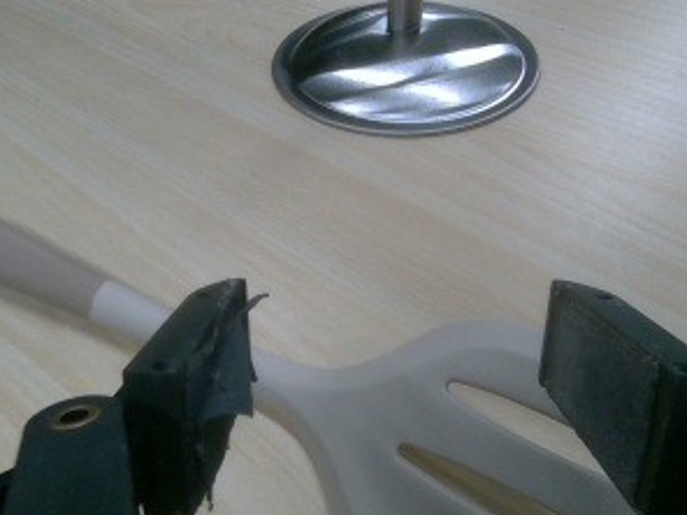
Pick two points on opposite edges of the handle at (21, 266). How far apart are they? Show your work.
Actual span ~ 2.1 cm
Opposite edges: (12, 286), (35, 238)
Span in pixels = sqrt((35 - 12)**2 + (286 - 238)**2) = 53 px
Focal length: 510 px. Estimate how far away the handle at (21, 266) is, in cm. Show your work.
Distance = focal length * actual span / span in pixels = 510 * 2.1 / 53 = 20.2 cm
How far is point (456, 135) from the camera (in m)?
0.239
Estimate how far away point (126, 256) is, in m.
0.204
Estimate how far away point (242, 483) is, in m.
0.146
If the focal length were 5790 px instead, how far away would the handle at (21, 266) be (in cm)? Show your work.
Distance = focal length * actual span / span in pixels = 5790 * 2.1 / 53 = 229.4 cm
